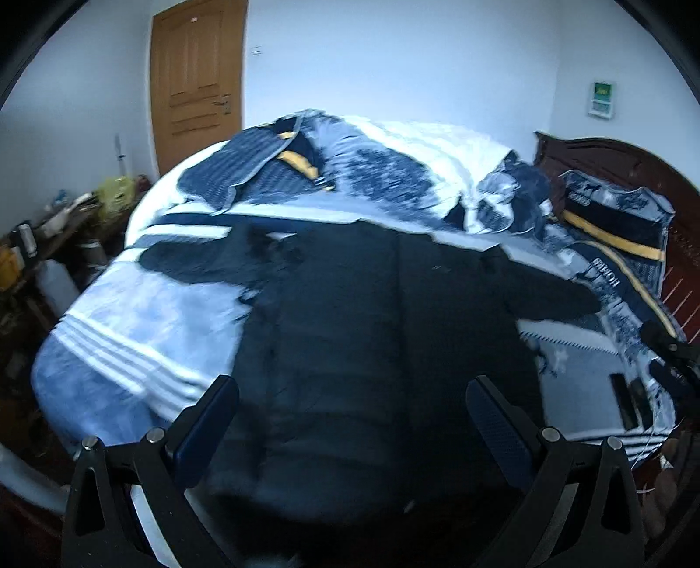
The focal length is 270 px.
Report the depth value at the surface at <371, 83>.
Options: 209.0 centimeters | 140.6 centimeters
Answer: 140.6 centimeters
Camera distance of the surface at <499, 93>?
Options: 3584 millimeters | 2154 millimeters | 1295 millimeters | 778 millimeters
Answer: 1295 millimeters
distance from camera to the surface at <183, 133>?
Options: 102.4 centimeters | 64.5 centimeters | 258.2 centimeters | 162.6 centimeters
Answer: 162.6 centimeters
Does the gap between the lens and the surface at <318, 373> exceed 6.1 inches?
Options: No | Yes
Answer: Yes
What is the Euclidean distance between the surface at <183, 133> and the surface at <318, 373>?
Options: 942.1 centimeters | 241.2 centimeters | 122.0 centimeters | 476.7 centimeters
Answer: 241.2 centimeters
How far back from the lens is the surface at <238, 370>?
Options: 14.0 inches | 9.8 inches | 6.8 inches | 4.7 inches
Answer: 14.0 inches
